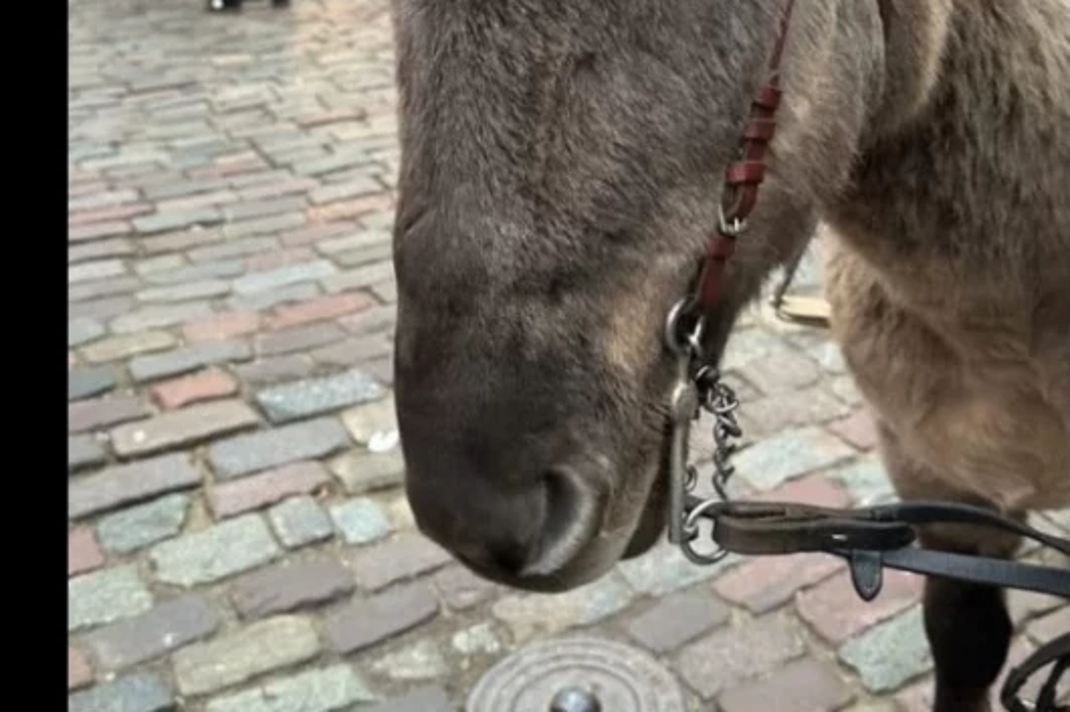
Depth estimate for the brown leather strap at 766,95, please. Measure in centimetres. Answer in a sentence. I'd estimate 115.8 cm.
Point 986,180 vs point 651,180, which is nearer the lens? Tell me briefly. Going with point 651,180.
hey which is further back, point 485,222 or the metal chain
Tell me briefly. Farther: the metal chain
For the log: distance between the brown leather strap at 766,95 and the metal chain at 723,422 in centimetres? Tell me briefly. Roughly 27.6 cm.
